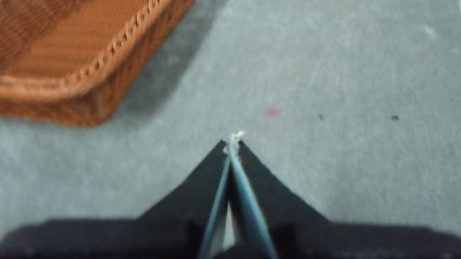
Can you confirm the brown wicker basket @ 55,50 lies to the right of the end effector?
No.
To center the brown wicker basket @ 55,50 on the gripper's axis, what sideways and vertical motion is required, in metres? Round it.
Move 0.19 metres left and 0.05 metres down.
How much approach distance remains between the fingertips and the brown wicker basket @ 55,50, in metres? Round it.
I'd say 0.27 metres.
